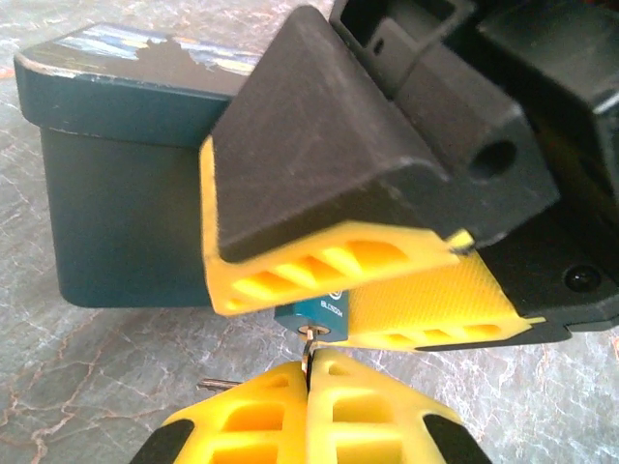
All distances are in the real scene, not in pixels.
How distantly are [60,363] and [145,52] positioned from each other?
131 mm

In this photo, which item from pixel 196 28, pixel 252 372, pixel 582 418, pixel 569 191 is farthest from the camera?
pixel 196 28

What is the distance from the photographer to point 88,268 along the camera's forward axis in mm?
117

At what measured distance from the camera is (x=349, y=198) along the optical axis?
4.7 cm

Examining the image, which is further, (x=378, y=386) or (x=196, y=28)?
(x=196, y=28)

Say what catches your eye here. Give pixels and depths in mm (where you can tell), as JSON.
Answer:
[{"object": "small metal pin", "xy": [215, 385], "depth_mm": 171}, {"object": "dark-blue tin", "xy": [126, 193], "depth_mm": 105}, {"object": "tiny teal padlock", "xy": [316, 313], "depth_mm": 95}, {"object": "key", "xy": [309, 346]}]

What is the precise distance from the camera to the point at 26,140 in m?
0.213

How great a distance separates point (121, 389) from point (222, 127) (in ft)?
0.442

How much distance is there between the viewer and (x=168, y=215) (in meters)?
0.111

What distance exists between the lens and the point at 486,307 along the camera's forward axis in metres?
0.085

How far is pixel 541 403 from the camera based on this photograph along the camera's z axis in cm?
21.8

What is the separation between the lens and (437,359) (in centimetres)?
21.4

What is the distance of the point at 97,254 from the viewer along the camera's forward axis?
11.4 centimetres

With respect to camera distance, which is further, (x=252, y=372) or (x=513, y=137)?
(x=252, y=372)

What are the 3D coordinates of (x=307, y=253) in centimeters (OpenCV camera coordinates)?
(0.0, 0.3, 5.9)

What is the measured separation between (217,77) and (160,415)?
0.450 ft

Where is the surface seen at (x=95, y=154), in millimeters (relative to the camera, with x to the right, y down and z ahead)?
(-54, -20, 97)

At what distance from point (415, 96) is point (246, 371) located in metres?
0.159
